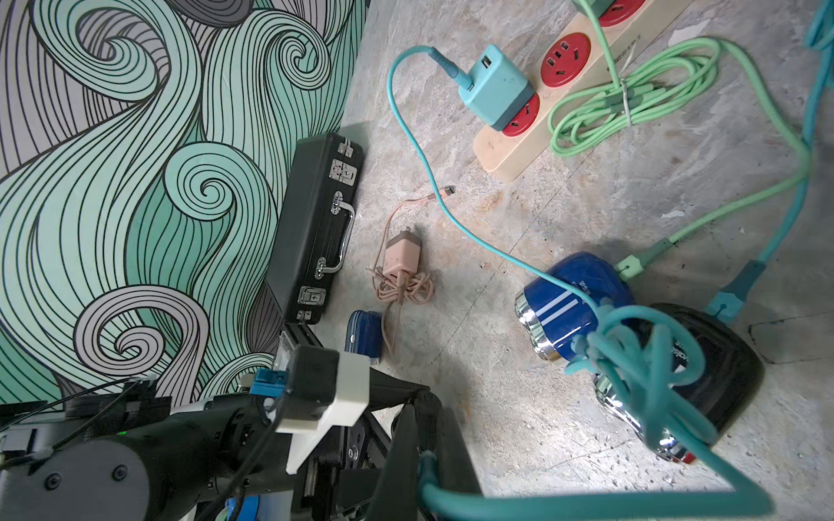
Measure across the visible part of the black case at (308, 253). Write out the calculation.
Physical size ≈ 29.4 cm
Edge pixels: (292, 323), (336, 134)
Size in pixels = √((336 − 292)² + (323 − 134)²) = 194 px
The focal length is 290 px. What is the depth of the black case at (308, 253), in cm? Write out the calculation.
Depth = focal length × physical size / size in pixels = 290 × 29.4 / 194 = 43.9 cm
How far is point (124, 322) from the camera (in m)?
0.507
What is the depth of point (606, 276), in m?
0.183
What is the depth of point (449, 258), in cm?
31.7
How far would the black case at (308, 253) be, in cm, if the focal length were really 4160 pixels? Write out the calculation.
Depth = focal length × physical size / size in pixels = 4160 × 29.4 / 194 = 630.4 cm
